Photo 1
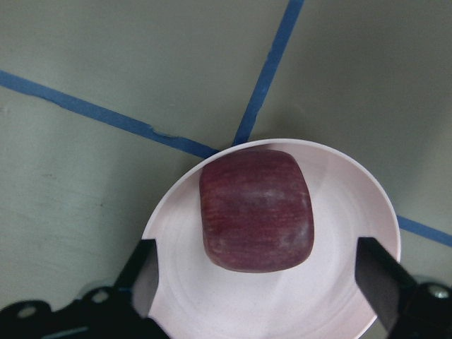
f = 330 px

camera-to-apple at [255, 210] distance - 172mm
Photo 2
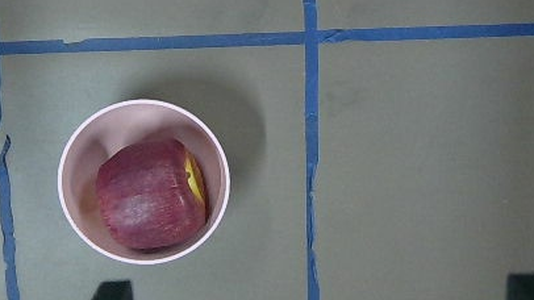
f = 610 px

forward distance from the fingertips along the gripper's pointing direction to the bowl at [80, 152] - 272mm
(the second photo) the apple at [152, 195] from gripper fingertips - 278mm
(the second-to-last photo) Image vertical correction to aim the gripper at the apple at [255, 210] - up
